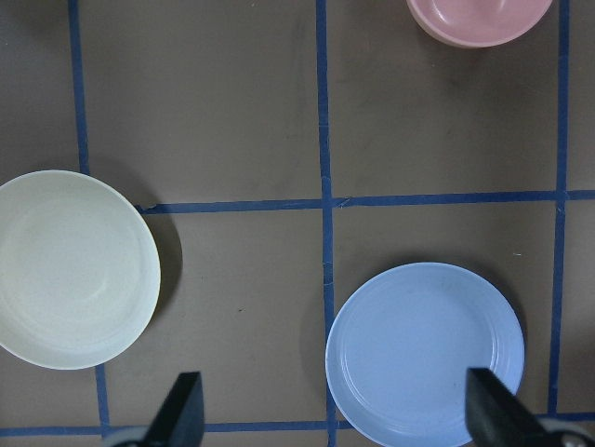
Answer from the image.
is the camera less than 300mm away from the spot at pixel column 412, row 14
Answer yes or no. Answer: No
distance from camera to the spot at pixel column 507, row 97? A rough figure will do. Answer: 432mm
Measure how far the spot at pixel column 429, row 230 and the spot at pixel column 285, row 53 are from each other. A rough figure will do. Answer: 230mm
